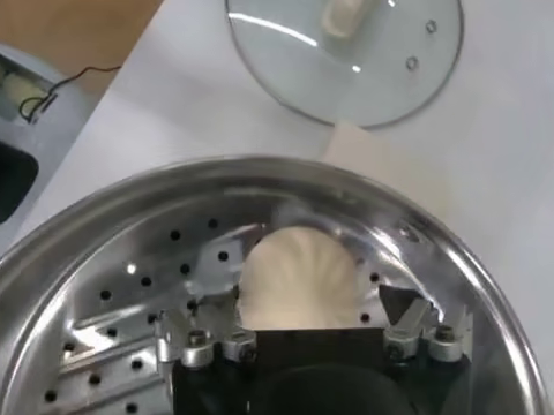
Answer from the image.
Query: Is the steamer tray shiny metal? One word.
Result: Yes
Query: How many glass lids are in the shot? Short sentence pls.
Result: There is one glass lid.
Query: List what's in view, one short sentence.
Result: A metal steamer tray with holes, a pale bun-shaped item, a glass lid, a white tabletop, a dark cord and the black and silver gripper.
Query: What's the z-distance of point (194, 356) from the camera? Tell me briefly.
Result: The image puts point (194, 356) at a depth of 0.142 metres.
